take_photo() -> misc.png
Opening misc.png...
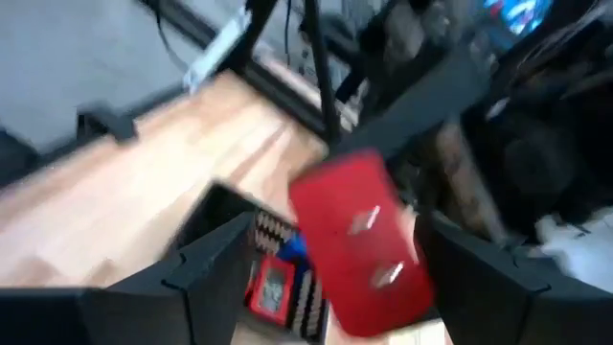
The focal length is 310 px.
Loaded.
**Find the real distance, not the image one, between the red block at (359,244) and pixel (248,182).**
about 34.2 cm

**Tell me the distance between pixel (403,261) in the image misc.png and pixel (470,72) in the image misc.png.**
about 7.2 cm

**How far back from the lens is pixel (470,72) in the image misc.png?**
about 10.9 cm

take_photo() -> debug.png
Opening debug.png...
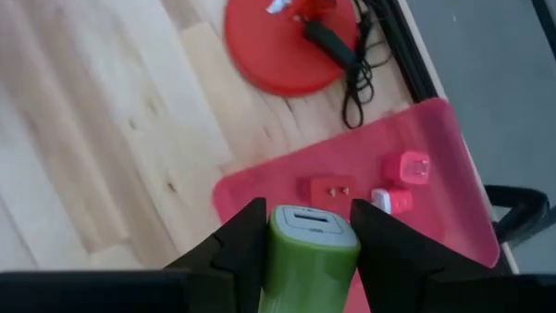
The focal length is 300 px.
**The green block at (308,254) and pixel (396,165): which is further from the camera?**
pixel (396,165)

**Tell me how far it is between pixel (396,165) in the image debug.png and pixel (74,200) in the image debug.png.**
about 33.4 cm

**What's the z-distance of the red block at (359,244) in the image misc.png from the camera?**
about 8.3 cm

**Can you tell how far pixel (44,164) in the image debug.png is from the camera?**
about 29.7 cm

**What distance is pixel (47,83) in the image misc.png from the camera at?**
about 132.6 cm

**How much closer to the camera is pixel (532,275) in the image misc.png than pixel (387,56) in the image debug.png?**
29.6 cm

